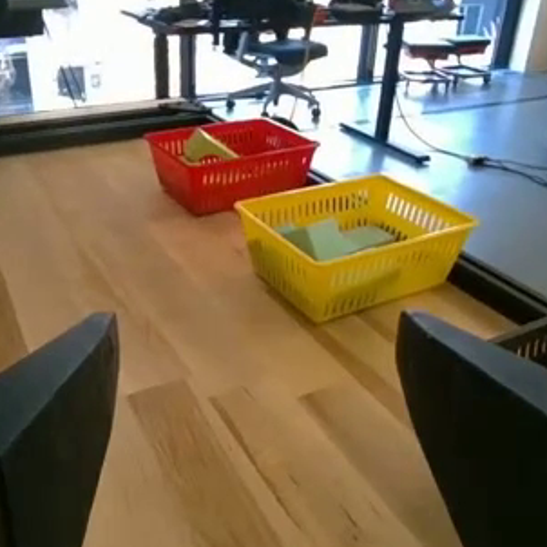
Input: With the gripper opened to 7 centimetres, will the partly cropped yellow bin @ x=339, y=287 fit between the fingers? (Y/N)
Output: N
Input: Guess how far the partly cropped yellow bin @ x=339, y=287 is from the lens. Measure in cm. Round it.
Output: 40 centimetres
